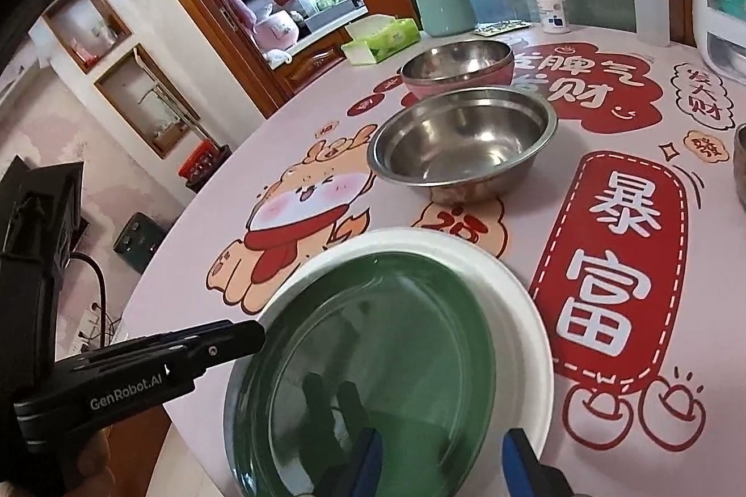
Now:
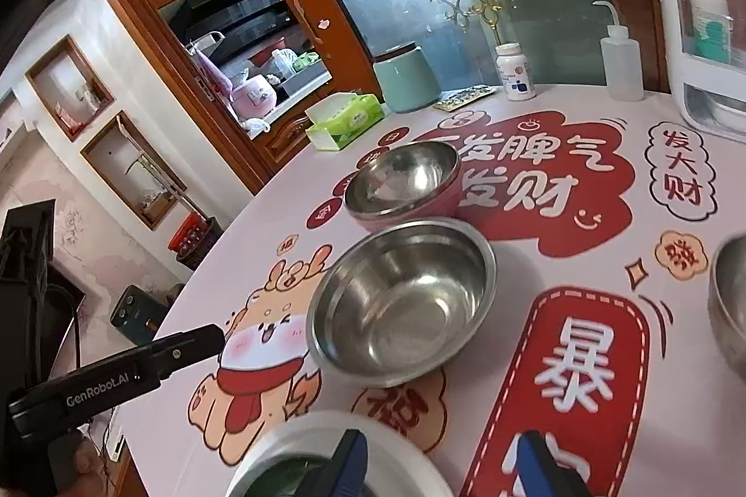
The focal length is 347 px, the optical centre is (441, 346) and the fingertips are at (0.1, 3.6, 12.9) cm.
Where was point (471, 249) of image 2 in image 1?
[531, 108]
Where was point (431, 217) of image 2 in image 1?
[491, 86]
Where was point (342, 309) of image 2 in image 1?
[407, 142]
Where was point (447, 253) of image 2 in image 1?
[504, 116]
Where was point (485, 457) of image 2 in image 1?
[549, 266]
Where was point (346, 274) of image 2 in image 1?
[414, 116]
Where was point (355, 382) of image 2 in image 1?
[422, 193]
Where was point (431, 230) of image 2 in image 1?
[491, 95]
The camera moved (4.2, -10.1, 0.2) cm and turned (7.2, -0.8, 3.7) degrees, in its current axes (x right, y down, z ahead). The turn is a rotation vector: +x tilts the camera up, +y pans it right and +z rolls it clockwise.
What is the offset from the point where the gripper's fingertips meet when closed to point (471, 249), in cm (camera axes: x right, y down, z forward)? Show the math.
Match in image 1: (531, 108)
Lens distortion: too large to triangulate
Depth ≈ 25.4 cm
Right of the camera ≈ 2.3 cm
Down from the camera ≈ -7.3 cm
Offset = (right, down, depth) - fingertips = (2.3, -7.3, 25.4) - (0.1, 3.6, 12.9) = (2.2, -10.9, 12.5) cm
Would closing now pinch that exact spot? no
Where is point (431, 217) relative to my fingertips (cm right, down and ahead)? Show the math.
Match in image 1: (491, 86)
Lens distortion: too large to triangulate
Depth ≈ 27.3 cm
Right of the camera ≈ -0.8 cm
Down from the camera ≈ -10.7 cm
Offset = (right, down, depth) - fingertips = (-0.8, -10.7, 27.3) - (0.1, 3.6, 12.9) = (-0.9, -14.3, 14.4) cm
Would closing now pinch that exact spot? no
